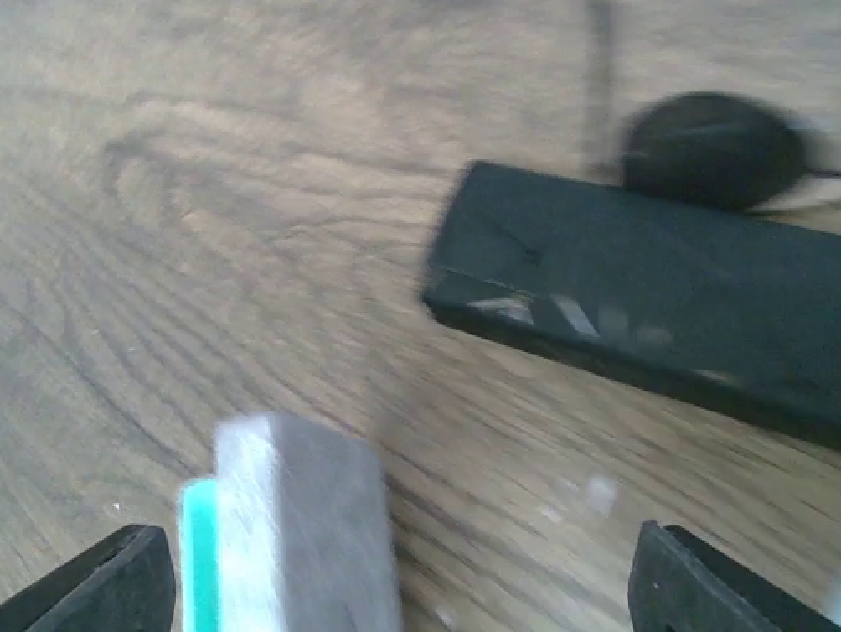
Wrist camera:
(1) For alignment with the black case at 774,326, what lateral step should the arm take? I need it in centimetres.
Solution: 10.0 centimetres to the right to line up with the black case at 774,326.
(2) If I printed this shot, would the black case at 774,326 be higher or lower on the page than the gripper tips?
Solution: In the shot, the black case at 774,326 appears higher than the gripper tips.
